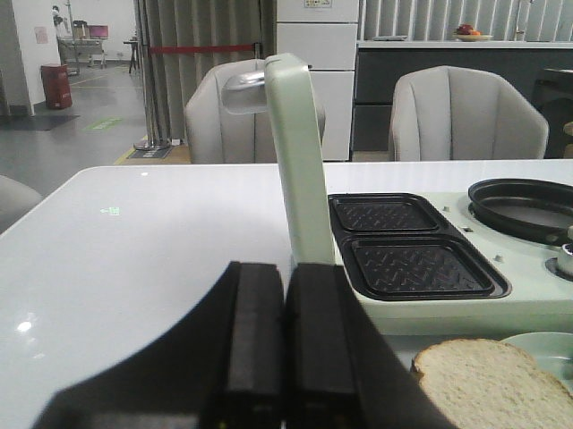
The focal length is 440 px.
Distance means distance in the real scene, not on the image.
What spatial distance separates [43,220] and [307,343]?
675 millimetres

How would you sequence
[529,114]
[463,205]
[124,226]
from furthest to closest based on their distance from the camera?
[529,114] > [124,226] > [463,205]

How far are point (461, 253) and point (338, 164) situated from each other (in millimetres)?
505

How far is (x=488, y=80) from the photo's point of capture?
1.378 meters

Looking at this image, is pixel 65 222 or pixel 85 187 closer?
pixel 65 222

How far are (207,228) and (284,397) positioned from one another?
56.9 cm

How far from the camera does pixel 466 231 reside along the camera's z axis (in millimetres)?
489

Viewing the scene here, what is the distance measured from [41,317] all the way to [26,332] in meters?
0.022

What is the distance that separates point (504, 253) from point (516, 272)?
0.035 metres

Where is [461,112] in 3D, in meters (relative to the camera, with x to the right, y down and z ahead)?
(0.552, -0.262, 1.398)

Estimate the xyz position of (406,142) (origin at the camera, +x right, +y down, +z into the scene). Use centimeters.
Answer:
(35.7, -15.6, 131.0)

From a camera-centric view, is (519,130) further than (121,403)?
Yes

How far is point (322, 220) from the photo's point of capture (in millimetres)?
331

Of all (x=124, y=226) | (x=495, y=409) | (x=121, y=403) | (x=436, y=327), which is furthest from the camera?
(x=124, y=226)

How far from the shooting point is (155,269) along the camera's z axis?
0.522 m

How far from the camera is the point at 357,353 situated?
0.080 meters

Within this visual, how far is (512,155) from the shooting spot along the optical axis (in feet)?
4.440

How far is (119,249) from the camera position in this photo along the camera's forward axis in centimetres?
56.7

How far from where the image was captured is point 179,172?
0.870 metres

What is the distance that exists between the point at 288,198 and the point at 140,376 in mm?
265

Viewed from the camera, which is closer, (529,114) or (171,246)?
(171,246)

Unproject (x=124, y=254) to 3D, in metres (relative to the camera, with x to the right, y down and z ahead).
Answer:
(-0.205, 0.075, 0.557)

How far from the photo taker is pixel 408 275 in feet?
1.345
